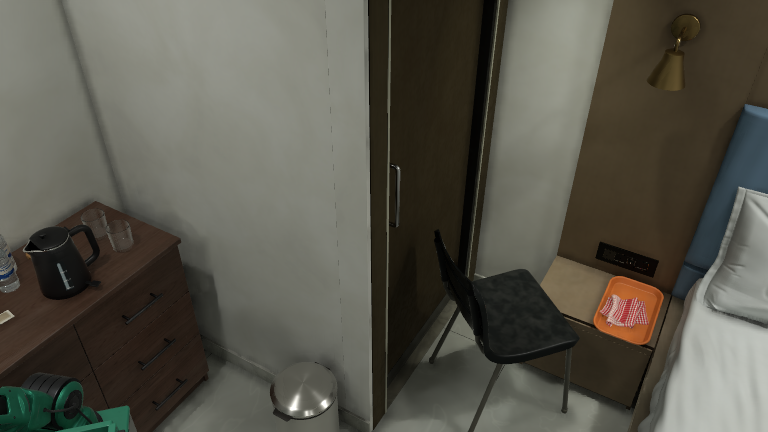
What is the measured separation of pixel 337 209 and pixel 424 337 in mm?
1248

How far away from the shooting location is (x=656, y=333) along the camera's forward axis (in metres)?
2.532

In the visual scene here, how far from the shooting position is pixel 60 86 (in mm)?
2244

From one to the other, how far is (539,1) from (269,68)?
1.126m

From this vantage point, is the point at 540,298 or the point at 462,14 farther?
the point at 540,298

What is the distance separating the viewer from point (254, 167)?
209.1 centimetres

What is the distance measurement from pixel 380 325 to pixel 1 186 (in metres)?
1.395

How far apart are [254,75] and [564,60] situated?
1231 mm

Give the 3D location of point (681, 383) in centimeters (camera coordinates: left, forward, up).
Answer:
(-97.9, 209.1, -55.1)

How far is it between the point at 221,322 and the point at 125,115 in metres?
0.978

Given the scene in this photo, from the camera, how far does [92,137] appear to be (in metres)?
2.428

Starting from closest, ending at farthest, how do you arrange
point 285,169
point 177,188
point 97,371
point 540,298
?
point 285,169 → point 97,371 → point 177,188 → point 540,298

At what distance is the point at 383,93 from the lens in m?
1.771

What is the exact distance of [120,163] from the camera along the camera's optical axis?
2.507 m

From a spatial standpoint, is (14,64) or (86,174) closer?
(14,64)

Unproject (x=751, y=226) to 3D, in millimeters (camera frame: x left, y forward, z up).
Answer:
(-1301, 2248, -37)

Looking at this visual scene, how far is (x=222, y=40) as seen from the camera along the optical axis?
1856mm

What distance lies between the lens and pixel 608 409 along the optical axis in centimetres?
271.8

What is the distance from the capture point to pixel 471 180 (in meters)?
2.816

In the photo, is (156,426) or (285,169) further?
(156,426)

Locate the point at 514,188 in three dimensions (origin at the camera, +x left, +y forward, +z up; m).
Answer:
(-0.590, 2.873, 0.124)

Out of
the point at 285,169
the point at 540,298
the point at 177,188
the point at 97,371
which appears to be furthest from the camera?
the point at 540,298

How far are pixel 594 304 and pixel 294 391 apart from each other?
1.283 meters
